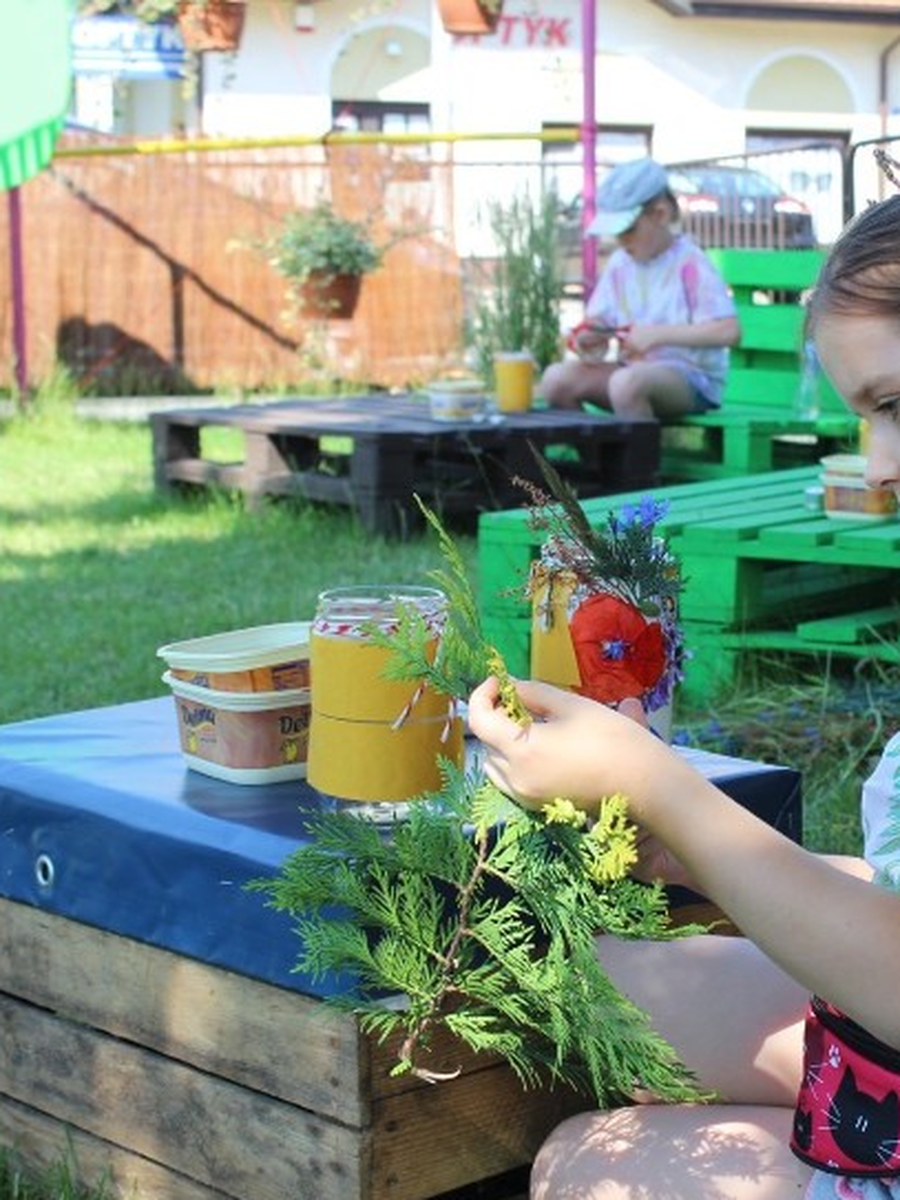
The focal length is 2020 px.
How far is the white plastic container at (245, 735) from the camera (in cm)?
214.5
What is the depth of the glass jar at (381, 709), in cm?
199.0
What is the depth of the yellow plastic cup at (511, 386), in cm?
766.6
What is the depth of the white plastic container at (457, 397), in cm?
718.6
